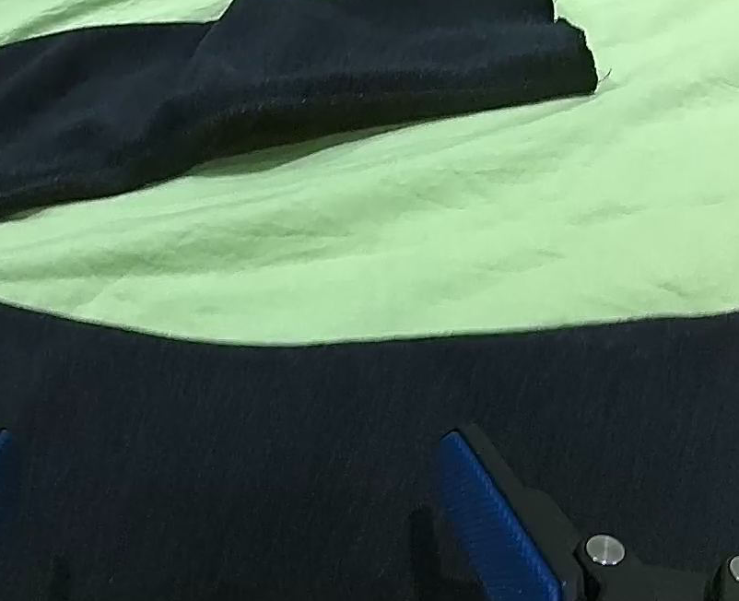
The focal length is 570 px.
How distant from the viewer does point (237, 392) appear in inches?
6.65

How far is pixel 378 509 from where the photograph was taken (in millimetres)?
152

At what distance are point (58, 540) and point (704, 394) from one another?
0.679ft

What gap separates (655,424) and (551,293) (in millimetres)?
58

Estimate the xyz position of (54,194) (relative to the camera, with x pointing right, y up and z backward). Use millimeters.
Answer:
(-138, 47, -222)

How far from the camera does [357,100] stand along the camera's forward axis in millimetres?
230

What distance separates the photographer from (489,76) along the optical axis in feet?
0.780

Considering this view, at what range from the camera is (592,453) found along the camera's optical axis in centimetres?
15.6

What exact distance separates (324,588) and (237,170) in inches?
6.54

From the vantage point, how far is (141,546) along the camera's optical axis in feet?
0.470

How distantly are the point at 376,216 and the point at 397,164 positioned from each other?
27 mm

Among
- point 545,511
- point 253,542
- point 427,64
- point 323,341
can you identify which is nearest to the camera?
point 545,511

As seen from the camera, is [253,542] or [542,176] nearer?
[253,542]

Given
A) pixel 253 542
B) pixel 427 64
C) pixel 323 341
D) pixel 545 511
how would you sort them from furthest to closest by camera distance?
pixel 427 64 → pixel 323 341 → pixel 253 542 → pixel 545 511

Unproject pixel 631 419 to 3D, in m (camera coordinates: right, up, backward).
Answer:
(0.082, -0.036, -0.159)

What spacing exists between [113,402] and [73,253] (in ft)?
0.249

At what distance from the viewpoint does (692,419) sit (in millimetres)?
158

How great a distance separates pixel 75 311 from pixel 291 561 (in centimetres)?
12.3

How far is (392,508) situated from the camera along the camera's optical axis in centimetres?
15.2

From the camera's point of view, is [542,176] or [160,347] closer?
[160,347]

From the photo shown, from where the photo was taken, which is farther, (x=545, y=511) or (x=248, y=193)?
(x=248, y=193)

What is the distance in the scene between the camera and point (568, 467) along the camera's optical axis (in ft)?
0.505

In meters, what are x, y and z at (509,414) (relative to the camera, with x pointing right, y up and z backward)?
(0.043, -0.033, -0.165)
